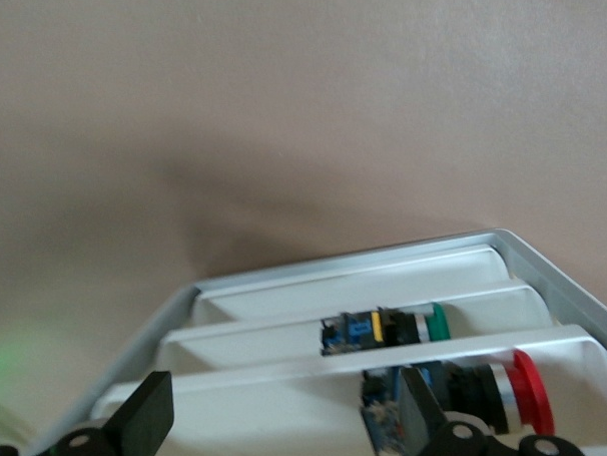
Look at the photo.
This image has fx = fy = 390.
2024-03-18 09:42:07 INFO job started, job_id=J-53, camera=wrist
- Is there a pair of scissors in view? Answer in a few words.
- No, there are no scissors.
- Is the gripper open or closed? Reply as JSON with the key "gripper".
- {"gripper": "open"}
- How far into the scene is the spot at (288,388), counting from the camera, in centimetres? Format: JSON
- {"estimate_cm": 19}
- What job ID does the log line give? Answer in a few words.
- J-53
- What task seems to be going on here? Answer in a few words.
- Sorting push buttons in a tray
